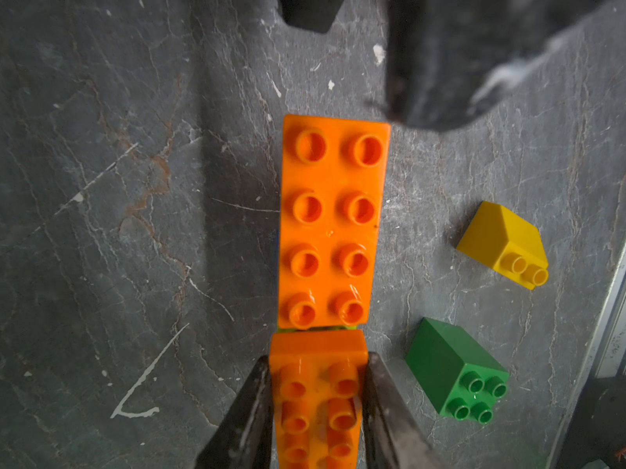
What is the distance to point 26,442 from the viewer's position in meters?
0.148

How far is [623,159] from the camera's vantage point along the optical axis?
0.162m

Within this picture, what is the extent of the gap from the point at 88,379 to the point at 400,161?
198 mm

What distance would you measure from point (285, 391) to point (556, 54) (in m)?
0.204

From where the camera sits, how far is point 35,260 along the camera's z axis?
0.124m

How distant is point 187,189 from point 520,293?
0.216 m

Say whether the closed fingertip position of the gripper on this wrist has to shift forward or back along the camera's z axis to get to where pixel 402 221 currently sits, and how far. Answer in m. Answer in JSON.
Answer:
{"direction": "forward", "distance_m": 0.051}

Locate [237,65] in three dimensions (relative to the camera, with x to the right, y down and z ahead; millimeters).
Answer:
(-34, -71, 115)

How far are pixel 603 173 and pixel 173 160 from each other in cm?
25.3

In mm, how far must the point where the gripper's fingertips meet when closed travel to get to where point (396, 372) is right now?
105

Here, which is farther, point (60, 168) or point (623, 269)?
point (623, 269)

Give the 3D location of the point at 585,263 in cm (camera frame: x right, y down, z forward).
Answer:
(19.1, 1.9, 18.0)

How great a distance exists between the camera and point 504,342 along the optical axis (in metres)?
0.187

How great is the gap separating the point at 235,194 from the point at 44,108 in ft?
0.267

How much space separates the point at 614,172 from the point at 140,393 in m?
0.314

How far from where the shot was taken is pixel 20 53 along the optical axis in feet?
0.336

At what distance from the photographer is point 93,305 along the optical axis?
134mm

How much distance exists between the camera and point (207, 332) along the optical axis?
0.484ft

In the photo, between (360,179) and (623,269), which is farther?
(623,269)

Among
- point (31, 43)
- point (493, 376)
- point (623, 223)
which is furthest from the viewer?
point (623, 223)

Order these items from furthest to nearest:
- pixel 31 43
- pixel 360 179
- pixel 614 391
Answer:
1. pixel 614 391
2. pixel 31 43
3. pixel 360 179

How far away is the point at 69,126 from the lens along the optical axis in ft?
0.366

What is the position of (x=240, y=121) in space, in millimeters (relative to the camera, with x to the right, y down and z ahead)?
(-34, -50, 121)

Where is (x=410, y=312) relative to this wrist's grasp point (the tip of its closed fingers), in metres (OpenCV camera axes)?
(0.060, -0.001, 0.069)

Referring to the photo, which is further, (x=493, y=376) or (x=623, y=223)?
(x=623, y=223)

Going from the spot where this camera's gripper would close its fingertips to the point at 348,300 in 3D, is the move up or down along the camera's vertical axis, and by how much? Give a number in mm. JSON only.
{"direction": "up", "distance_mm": 28}

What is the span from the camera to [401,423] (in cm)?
6.5
